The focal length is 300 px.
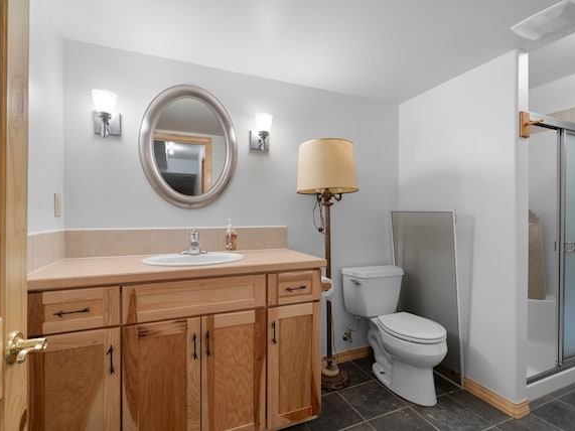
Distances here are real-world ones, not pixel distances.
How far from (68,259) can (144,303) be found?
28.3 inches

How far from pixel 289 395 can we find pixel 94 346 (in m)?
1.00

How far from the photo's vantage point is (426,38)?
1.72 meters

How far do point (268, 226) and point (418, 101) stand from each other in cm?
167

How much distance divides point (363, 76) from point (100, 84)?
1.74 m

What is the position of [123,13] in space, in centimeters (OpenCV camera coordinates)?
(-84, -104, 155)

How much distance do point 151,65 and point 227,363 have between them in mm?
1843

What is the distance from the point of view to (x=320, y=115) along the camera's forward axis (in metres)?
2.39

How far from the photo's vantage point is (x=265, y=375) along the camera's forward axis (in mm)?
1567

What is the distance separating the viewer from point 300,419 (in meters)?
1.64

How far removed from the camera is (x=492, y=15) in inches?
59.3

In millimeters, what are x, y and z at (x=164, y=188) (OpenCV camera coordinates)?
(-790, -172, 1938)

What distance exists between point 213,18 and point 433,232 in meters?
2.02

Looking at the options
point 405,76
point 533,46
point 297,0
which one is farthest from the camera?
point 405,76

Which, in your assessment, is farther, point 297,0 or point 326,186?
point 326,186

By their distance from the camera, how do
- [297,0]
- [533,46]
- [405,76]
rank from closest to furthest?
1. [297,0]
2. [533,46]
3. [405,76]

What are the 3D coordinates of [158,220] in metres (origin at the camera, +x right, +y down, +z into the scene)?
(-0.83, 0.03, 1.95)

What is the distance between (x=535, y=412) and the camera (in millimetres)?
1777

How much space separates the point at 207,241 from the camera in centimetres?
202

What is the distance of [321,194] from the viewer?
2138 mm

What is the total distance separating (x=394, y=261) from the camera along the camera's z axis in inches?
103

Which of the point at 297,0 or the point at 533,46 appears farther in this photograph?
the point at 533,46
